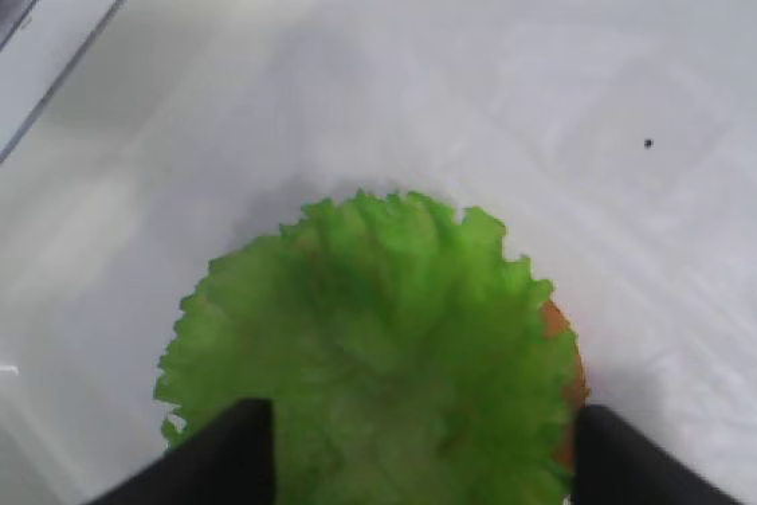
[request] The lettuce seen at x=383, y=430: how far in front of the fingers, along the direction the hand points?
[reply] 1.4 cm.
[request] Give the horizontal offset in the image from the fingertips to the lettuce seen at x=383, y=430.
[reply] Left: 1.0 cm.
